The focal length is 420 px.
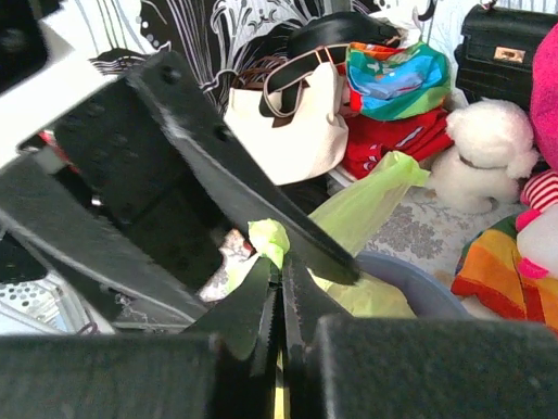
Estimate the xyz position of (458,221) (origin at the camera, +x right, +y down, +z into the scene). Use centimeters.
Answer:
(32.9, 2.3, 77.2)

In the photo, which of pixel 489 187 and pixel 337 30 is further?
pixel 337 30

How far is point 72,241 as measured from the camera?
13.3cm

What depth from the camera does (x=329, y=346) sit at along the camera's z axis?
0.035m

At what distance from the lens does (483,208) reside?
2.491 feet

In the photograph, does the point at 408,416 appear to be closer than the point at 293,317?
Yes

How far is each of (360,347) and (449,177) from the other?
774 mm

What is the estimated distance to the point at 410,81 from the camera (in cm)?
77.1

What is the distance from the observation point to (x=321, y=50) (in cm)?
77.5

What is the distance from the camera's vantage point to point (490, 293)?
61.0cm

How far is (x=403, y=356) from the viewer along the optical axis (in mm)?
33

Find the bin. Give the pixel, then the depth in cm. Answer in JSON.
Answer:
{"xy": [419, 281], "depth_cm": 42.1}

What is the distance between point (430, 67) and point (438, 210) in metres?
0.268

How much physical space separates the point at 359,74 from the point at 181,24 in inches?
13.10

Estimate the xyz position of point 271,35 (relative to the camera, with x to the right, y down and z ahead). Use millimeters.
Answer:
(-15, -368, 886)

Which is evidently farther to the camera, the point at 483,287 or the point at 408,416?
the point at 483,287

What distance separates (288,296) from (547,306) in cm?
62.4

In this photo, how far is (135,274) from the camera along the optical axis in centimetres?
13.5
